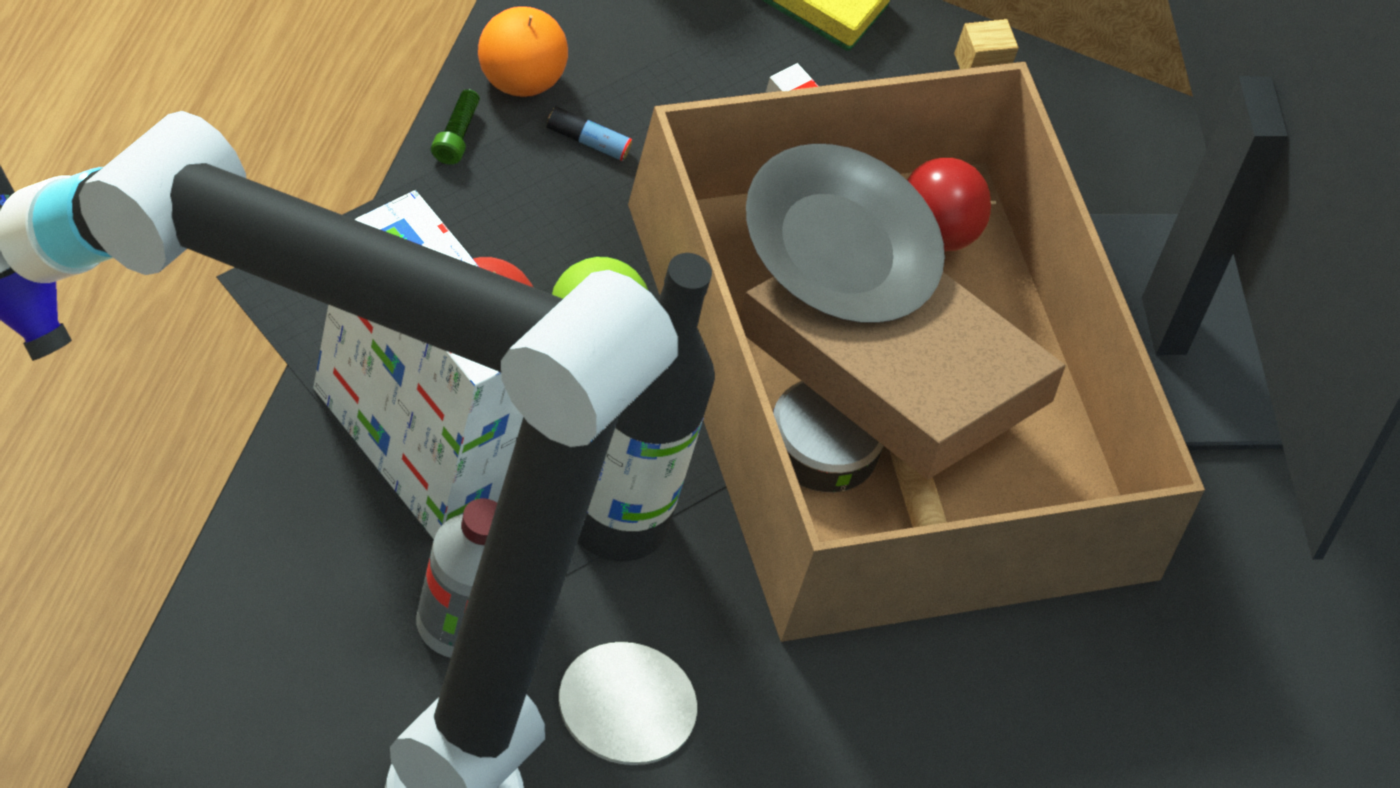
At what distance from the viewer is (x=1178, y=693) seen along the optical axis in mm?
3111

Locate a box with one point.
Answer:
(911, 369)

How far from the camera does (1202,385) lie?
10.714 ft

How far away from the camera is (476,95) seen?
329.4cm

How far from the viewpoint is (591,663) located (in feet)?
9.94

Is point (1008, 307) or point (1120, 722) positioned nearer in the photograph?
point (1120, 722)

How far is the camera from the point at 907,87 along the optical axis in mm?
3248

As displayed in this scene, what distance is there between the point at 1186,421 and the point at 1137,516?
0.625ft

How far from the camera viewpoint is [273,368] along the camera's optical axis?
164.72 inches

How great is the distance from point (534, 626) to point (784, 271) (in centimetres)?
51.6

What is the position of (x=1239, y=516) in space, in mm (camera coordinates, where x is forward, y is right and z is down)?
(3213, 405, 92)

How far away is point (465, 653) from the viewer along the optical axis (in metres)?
2.75

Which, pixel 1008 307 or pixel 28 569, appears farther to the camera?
pixel 28 569

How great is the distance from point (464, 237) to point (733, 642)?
39.6 cm

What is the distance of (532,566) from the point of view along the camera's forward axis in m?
2.64

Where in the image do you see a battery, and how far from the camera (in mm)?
(589, 133), 3293 mm

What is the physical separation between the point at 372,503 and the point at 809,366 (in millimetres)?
334

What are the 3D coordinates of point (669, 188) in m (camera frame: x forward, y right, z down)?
(3.177, -0.023, -0.153)

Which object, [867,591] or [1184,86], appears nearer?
[867,591]
